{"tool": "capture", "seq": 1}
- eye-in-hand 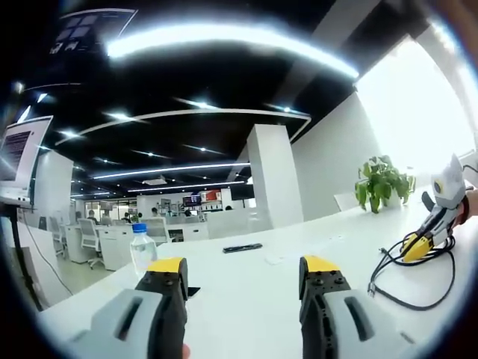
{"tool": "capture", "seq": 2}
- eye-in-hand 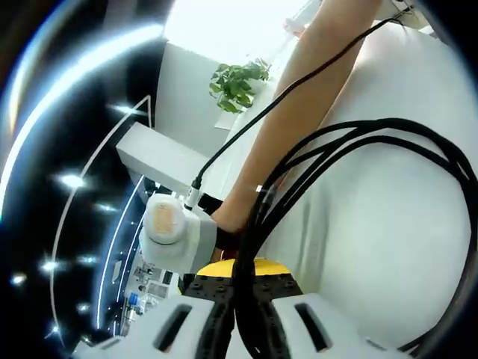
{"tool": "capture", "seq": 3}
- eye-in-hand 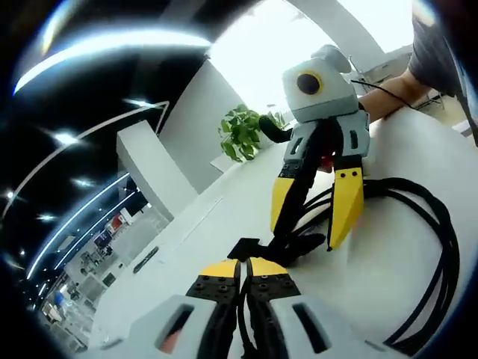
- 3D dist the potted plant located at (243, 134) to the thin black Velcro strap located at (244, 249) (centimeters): 74.7
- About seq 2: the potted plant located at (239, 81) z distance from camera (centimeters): 75.2
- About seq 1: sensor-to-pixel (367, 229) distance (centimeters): 43.0
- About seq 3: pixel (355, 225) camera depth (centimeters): 10.7
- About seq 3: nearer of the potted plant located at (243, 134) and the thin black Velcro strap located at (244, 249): thin black Velcro strap
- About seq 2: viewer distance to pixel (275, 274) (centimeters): 7.9
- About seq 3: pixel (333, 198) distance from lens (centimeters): 9.3
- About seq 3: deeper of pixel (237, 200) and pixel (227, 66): pixel (227, 66)
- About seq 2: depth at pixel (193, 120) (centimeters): 316.4
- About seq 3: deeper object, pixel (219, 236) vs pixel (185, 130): pixel (185, 130)
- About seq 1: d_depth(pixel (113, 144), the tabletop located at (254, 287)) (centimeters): 267.8
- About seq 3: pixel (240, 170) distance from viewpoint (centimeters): 84.8
